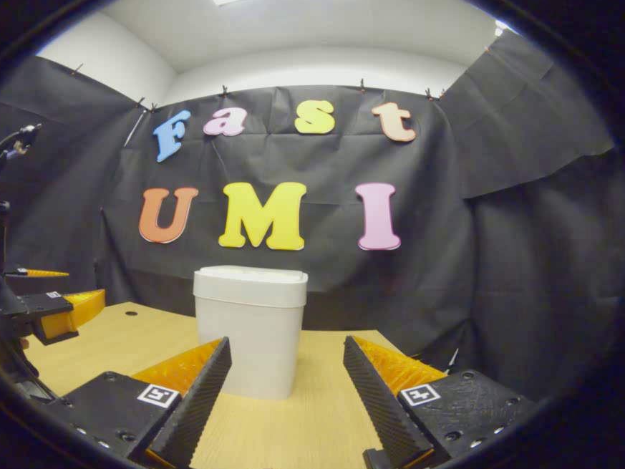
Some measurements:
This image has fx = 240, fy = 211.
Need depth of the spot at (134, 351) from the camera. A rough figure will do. 40 cm
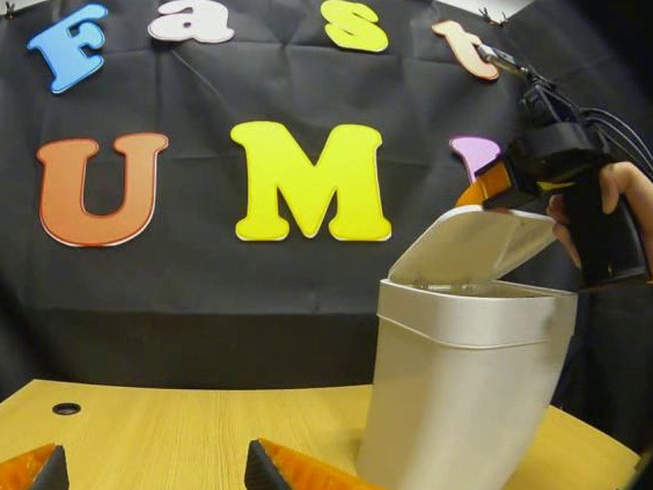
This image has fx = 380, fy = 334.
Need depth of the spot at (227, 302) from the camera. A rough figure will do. 69 cm
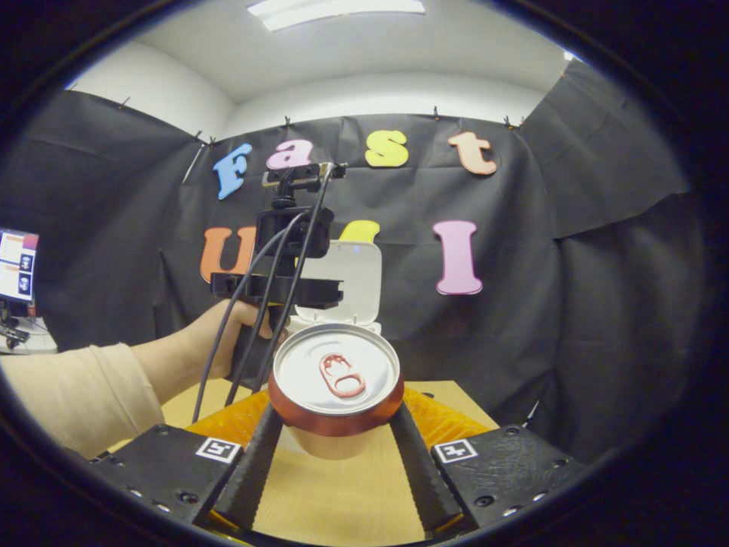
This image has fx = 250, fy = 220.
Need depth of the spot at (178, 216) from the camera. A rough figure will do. 94 cm
